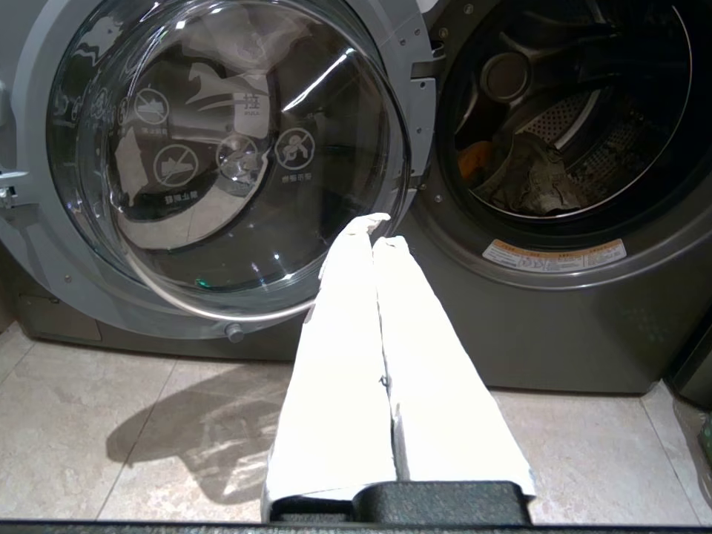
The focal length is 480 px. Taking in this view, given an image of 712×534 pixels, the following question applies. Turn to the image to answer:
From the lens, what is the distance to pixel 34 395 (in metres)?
0.949

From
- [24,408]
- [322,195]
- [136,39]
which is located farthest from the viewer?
[24,408]

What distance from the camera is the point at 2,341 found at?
1055mm

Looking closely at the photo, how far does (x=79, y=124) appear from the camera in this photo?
17.89 inches

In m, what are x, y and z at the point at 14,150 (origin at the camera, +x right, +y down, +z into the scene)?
(-0.332, -0.113, 0.447)

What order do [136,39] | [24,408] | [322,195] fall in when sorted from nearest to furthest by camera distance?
[136,39] < [322,195] < [24,408]

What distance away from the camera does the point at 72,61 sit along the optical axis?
42.6 cm

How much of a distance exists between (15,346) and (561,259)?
3.833 ft

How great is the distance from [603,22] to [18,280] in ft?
4.593

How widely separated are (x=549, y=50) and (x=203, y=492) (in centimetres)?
120.0

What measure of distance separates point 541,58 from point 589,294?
61.7cm

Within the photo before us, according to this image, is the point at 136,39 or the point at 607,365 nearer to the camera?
the point at 136,39

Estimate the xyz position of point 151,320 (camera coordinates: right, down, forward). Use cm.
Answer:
(-26.8, 7.0, 61.4)

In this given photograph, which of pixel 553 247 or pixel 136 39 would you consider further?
pixel 553 247

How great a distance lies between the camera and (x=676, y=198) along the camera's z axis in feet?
2.664

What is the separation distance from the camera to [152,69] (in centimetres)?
47.7

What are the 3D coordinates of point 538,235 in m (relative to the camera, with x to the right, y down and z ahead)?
(0.315, -0.054, 0.860)

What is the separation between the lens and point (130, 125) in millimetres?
503

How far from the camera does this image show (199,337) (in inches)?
26.11

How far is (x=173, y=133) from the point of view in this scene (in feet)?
1.751

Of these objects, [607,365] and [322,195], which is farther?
[607,365]

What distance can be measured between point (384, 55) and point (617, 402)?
2.873ft

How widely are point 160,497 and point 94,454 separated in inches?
6.53
